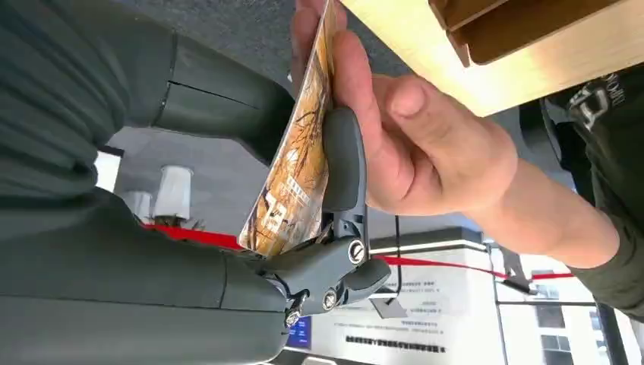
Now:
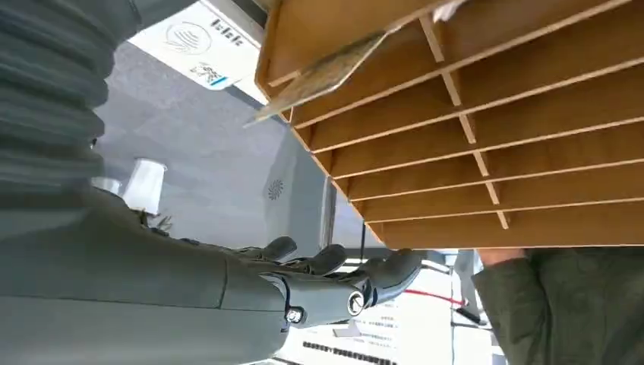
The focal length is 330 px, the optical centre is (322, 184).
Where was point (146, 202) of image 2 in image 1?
[177, 208]
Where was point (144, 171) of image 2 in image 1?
[171, 178]
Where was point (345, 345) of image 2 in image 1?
[388, 335]
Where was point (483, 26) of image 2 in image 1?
out of view
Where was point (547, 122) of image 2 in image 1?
out of view
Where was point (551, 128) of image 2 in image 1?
out of view
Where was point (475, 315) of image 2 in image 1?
[523, 286]
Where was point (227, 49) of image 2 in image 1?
out of view
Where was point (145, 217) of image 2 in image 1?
[178, 222]
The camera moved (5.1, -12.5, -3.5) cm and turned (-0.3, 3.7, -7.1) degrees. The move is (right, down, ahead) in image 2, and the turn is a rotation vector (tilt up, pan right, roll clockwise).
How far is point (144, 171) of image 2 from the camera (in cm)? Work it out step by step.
Same point in image 1: (171, 178)
Lens distortion: small
Without the rotation = (171, 178) rotated by (0.3, -3.7, 7.1) degrees = (147, 155)
Parallax in y = 155 − 171 = -16 px
Pixels from centre = 155 − 184 = -29 px
Depth = (focal length × move down − pixels from centre × move ahead) ÷ parallax = (330 × (-12.5) − (-29) × (-3.5)) ÷ (-16) = (-4125 − 101.5) ÷ (-16) = -4226.5 ÷ (-16) = 264.2 cm
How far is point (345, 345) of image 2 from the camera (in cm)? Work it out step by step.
Same point in image 1: (388, 335)
Lens distortion: small
Without the rotation = (388, 335) rotated by (0.3, -3.7, 7.1) degrees = (347, 337)
Parallax in y = 337 − 345 = -8 px, too small to triangulate
Estimated depth ≈ 508.5 cm
